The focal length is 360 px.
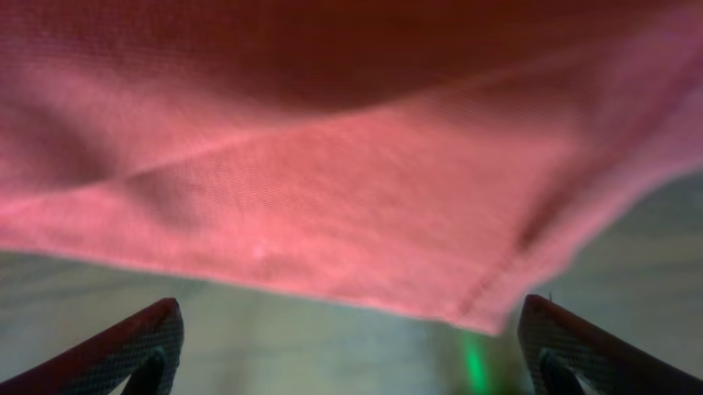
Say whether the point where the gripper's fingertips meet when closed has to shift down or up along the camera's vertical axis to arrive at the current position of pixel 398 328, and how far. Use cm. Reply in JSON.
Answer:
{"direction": "down", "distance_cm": 1.9}

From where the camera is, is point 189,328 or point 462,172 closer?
point 462,172

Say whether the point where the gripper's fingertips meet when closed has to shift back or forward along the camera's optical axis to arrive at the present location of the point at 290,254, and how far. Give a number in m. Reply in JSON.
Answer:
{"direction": "forward", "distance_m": 0.018}

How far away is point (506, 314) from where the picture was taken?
136mm

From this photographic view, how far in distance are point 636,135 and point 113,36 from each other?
112 millimetres

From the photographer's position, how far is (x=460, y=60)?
0.069 metres

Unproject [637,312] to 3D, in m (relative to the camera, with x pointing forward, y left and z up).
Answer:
(0.134, -0.110, -0.044)

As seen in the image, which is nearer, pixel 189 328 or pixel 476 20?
pixel 476 20

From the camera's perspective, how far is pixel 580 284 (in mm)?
122

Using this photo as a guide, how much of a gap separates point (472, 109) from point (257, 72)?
0.150 feet

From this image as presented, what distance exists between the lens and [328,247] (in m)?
0.110

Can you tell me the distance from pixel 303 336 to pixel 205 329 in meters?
0.041

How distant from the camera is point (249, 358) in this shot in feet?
0.552

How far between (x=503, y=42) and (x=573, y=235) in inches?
2.63

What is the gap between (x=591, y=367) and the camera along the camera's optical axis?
2.72 inches

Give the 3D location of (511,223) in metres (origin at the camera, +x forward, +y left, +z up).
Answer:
(0.101, -0.046, -0.008)

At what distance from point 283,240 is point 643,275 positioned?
11.9cm

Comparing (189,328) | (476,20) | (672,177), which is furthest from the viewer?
(189,328)

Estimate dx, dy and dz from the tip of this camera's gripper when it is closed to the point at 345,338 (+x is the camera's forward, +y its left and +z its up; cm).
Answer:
(5.7, 0.1, -2.6)

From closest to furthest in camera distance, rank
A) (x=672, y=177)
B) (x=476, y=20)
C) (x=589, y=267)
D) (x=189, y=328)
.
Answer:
(x=476, y=20) → (x=672, y=177) → (x=589, y=267) → (x=189, y=328)

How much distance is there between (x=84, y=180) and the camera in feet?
0.303

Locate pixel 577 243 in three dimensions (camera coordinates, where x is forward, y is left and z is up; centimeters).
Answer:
(10.7, -6.9, -1.4)

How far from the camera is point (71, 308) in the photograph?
139 mm

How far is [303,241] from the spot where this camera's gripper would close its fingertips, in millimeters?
28

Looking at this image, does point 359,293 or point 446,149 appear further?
point 359,293

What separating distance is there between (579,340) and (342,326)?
0.091 meters

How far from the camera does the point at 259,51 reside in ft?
0.225
